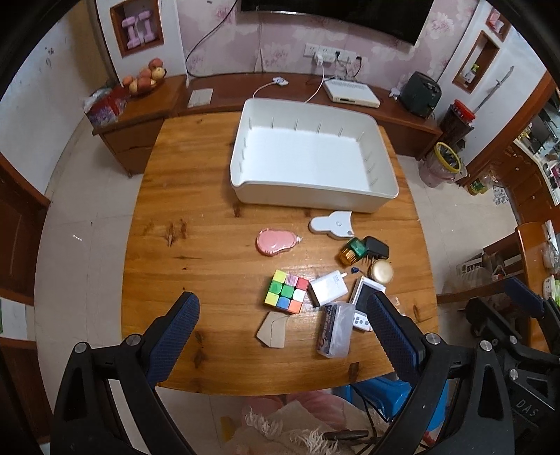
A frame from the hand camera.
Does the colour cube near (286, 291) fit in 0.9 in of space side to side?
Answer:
nope
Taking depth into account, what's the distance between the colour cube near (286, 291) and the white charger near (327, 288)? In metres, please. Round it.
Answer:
0.08 m
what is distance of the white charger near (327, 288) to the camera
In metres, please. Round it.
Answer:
0.34 m
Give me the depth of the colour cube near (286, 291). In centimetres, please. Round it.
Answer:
30 cm
